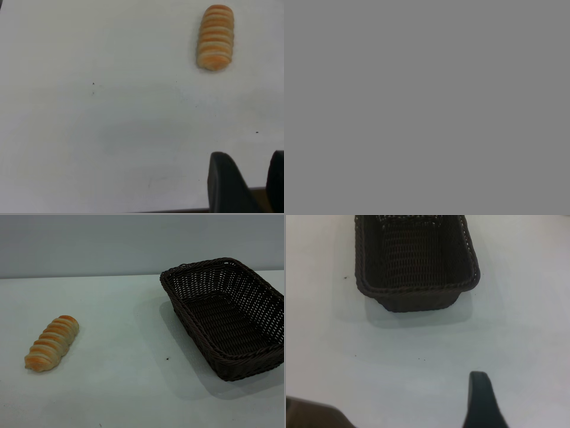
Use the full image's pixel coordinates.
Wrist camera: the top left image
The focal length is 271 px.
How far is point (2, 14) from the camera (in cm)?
59.0
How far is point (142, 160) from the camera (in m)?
0.438
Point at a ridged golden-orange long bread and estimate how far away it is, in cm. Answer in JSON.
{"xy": [215, 37], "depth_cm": 49.2}
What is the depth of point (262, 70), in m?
0.508
